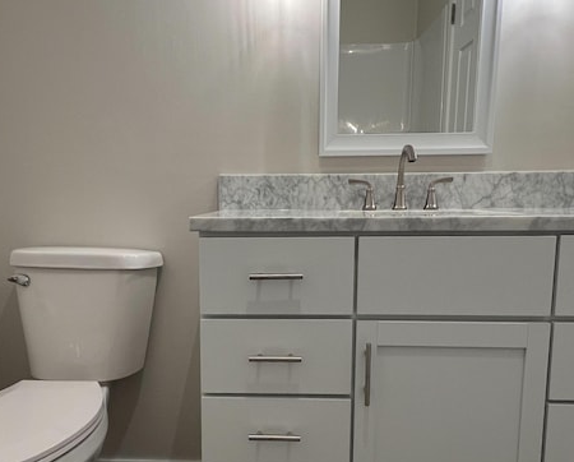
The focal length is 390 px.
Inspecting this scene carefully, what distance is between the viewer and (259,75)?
1233 mm

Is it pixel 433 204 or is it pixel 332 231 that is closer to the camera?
pixel 332 231

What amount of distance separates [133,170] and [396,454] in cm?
108

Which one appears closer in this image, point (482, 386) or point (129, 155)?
point (482, 386)

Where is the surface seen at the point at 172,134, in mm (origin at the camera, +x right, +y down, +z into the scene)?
(-352, -298, 1265)

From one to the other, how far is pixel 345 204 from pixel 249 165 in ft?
1.07

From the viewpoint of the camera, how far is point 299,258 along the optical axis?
814mm

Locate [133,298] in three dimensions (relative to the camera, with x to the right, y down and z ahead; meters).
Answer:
(-0.44, 0.20, 1.17)

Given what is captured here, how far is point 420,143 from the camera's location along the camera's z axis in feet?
4.00

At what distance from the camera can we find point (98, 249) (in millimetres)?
1205

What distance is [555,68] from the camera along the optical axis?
1.16 m

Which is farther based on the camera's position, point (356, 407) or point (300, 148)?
point (300, 148)

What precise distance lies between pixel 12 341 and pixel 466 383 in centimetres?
143

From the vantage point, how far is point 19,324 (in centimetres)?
137

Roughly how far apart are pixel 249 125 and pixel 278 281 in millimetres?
617

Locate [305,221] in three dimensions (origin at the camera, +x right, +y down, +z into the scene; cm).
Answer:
(4, -2, 80)

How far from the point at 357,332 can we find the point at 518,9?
3.52 ft

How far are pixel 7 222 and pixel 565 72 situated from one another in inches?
71.0

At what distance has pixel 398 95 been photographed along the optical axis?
1216mm

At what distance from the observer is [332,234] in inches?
31.7

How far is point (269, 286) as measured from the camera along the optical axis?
32.3 inches
